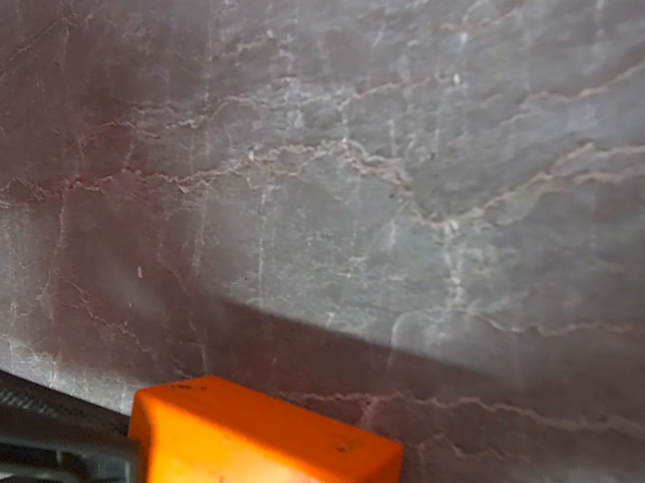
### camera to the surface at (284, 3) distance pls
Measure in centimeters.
15 cm or so.

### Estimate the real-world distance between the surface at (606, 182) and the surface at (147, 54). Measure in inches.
Straight line: 6 in.

